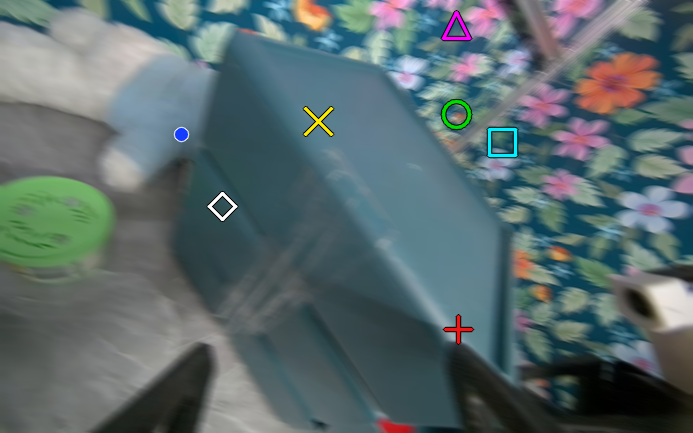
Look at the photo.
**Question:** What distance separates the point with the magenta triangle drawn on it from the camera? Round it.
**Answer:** Around 47 cm

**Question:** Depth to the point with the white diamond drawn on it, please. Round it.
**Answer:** Around 16 cm

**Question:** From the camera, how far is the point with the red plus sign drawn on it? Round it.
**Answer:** Around 11 cm

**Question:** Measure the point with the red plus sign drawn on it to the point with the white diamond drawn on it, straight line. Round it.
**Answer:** Around 15 cm

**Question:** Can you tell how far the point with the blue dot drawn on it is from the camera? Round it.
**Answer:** Around 26 cm

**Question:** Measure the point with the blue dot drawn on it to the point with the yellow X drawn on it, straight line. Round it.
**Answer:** Around 22 cm

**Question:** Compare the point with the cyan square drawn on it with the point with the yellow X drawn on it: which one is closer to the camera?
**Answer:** The point with the yellow X drawn on it

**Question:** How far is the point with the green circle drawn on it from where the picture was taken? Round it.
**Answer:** Around 69 cm

